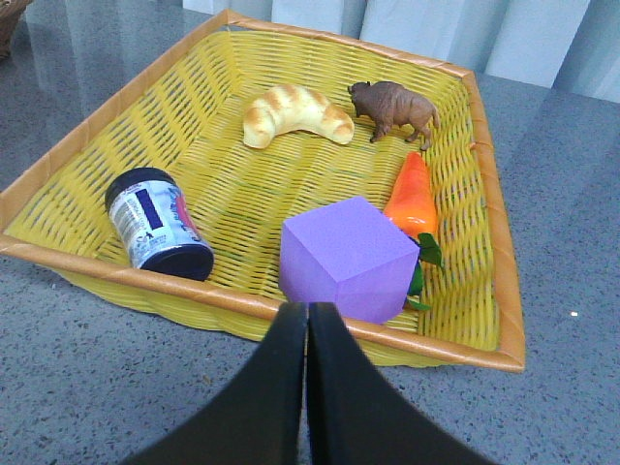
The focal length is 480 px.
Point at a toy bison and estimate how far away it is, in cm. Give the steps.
Pixel: (390, 104)
Edge pixels: (355, 107), (439, 120)
Span in the image = sqrt((439 - 355)^2 + (120 - 107)^2) = 85 px
Physical span: about 8.2 cm
Depth = focal length * physical span / span in the image = 480 * 8.2 / 85 = 46.3 cm
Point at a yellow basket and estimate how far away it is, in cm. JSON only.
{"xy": [172, 120], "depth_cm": 40.9}
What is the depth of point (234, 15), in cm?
51.9
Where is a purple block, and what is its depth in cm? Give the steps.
Pixel: (345, 256)
Edge pixels: (282, 236), (412, 273)
Span in the image = sqrt((412 - 282)^2 + (273 - 236)^2) = 135 px
Physical span: about 8.3 cm
Depth = focal length * physical span / span in the image = 480 * 8.3 / 135 = 29.5 cm
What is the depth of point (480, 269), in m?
0.296
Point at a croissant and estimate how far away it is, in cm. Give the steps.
Pixel: (289, 107)
Edge pixels: (244, 117), (345, 112)
Span in the image = sqrt((345 - 244)^2 + (117 - 112)^2) = 101 px
Physical span: about 10.0 cm
Depth = focal length * physical span / span in the image = 480 * 10.0 / 101 = 47.5 cm
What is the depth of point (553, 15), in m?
0.622
